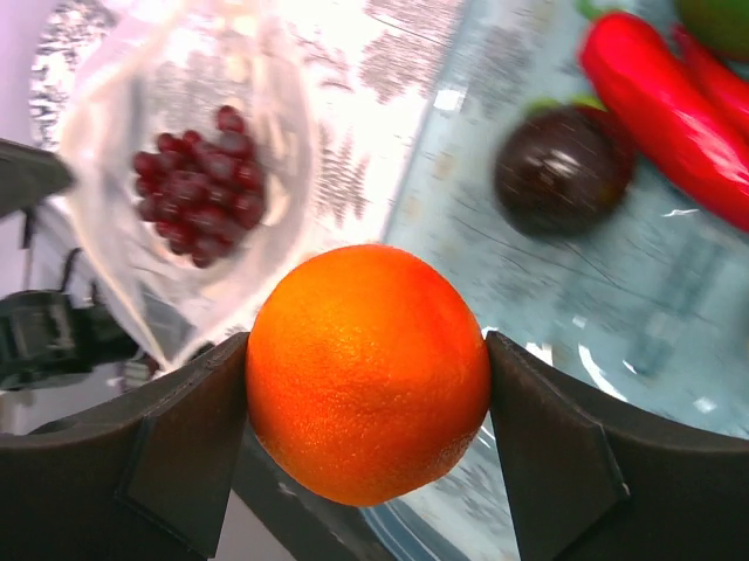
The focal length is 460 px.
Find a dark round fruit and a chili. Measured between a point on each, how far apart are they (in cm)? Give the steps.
Dark round fruit: pixel (565, 164), depth ≈ 19.4 cm
Chili: pixel (644, 84), depth ≈ 19.3 cm
Difference across the image ≈ 4.8 cm
Depth difference = 19.4 - 19.3 = 0.1 cm
Distance = sqrt(difference across the image^2 + depth difference^2) = sqrt(4.8^2 + 0.1^2) = 4.8 cm
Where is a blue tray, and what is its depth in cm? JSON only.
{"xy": [636, 309], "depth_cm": 23.6}
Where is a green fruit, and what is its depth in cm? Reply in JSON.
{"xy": [719, 22], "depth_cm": 17.3}
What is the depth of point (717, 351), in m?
0.22
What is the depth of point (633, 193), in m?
0.23
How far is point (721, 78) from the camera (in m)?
0.19
